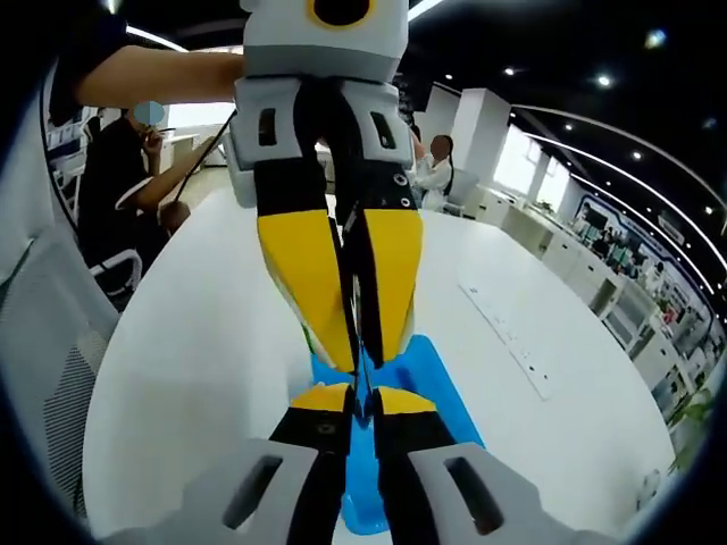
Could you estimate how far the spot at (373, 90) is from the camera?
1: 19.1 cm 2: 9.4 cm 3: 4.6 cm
2
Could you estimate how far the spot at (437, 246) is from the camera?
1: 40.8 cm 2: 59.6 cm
2
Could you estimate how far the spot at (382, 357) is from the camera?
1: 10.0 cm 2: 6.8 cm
2
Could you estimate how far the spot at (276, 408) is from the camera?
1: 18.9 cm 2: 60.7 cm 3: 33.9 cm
1
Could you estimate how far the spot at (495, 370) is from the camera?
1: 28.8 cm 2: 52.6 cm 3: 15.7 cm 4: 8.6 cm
1
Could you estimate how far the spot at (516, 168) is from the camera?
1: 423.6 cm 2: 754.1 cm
1
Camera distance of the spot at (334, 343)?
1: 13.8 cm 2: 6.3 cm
2
